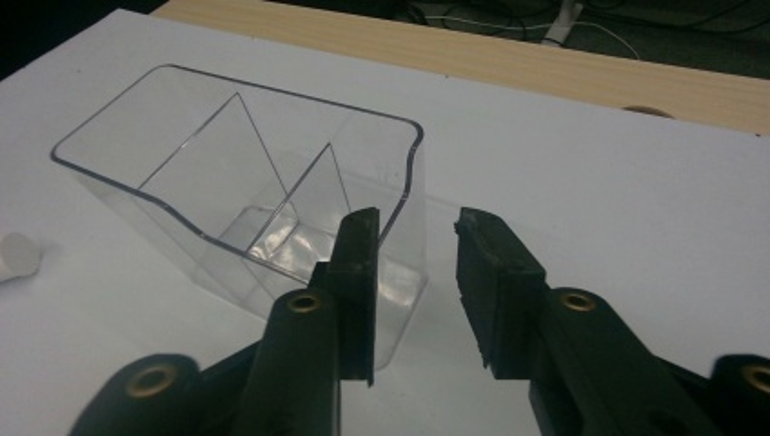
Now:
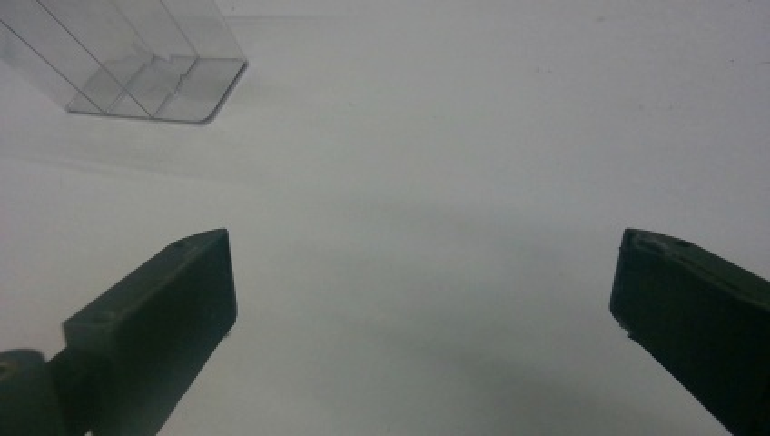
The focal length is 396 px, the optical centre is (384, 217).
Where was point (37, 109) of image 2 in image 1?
[149, 259]
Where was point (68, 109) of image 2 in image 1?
[189, 278]
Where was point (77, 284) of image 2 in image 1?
out of view
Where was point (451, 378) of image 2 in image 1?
out of view
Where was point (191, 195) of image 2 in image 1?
out of view
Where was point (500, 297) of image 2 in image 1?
out of view
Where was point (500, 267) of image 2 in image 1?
out of view
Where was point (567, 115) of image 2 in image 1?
out of view
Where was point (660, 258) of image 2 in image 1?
on the gripper
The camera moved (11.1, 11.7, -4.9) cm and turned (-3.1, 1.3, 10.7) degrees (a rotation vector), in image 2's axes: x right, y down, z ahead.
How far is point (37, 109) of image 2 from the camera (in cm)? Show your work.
In image 1: (149, 259)
Lens distortion: small
Without the rotation = (149, 259) rotated by (3.1, -1.3, -10.7) degrees = (149, 282)
Shift in y = 282 - 109 = 173 px
Pixels from centre = 282 - 217 = 65 px
Depth = (focal length * move down - pixels from centre * move ahead) / shift = (396 * 11.7 - 65 * (-4.9)) / 173 = (4633.2 - (-318.5)) / 173 = 4951.7 / 173 = 28.6 cm
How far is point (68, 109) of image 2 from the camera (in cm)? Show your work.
In image 1: (189, 278)
Lens distortion: small
Without the rotation = (189, 278) rotated by (3.1, -1.3, -10.7) degrees = (192, 293)
Shift in y = 293 - 109 = 184 px
Pixels from centre = 293 - 217 = 76 px
Depth = (focal length * move down - pixels from centre * move ahead) / shift = (396 * 11.7 - 76 * (-4.9)) / 184 = (4633.2 - (-372.4)) / 184 = 5005.6 / 184 = 27.2 cm
